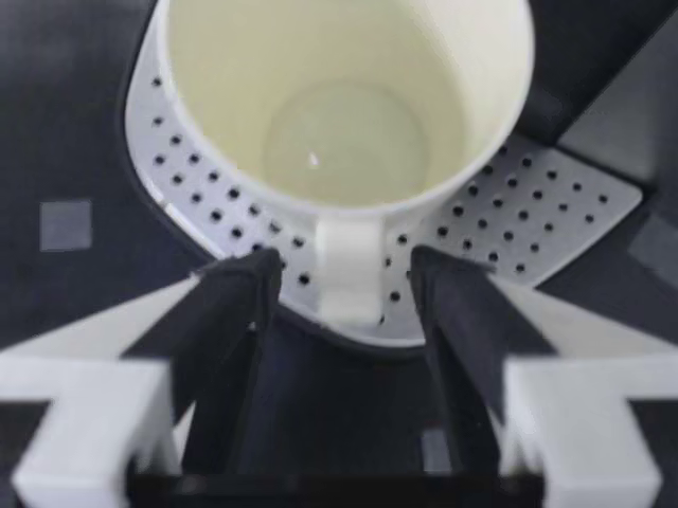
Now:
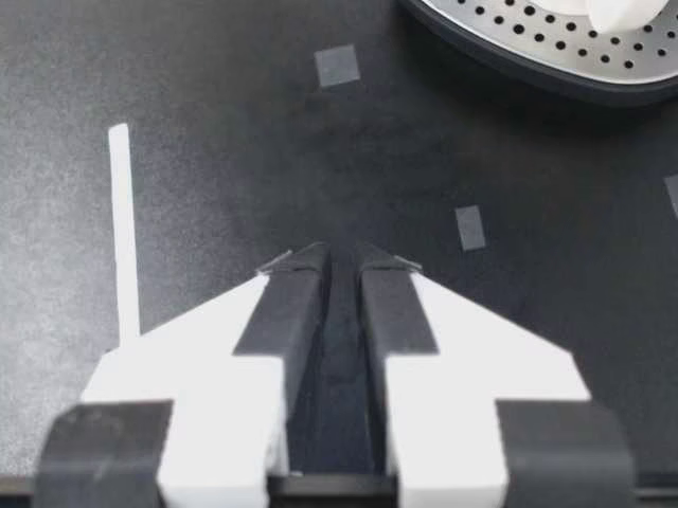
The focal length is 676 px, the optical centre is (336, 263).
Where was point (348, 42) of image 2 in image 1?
[84, 197]
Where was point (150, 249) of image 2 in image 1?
out of view
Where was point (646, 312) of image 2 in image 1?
out of view
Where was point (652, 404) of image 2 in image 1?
out of view
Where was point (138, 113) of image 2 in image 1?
out of view
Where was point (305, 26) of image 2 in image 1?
[35, 167]
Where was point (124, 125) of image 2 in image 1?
out of view
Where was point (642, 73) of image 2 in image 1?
[391, 331]
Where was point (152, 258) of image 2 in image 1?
out of view
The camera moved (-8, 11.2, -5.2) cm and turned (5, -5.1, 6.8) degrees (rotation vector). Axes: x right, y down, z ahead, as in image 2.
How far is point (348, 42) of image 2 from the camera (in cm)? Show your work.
Same point in image 1: (84, 197)
Lens distortion: small
Corrected for the turn = (84, 197) rotated by (-5, 5.1, -6.8) degrees = (149, 283)
Shift in y = 283 - 42 = 241 px
Pixels from centre = 283 - 263 = 20 px
Depth = (focal length * move down - pixels from centre * move ahead) / shift = (676 * 11.2 - 20 * (-5.2)) / 241 = (7571.2 - (-104)) / 241 = 7675.2 / 241 = 31.8 cm
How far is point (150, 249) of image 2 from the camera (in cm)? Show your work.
Same point in image 1: out of view, so can't triangulate
Depth ≈ 30.4 cm
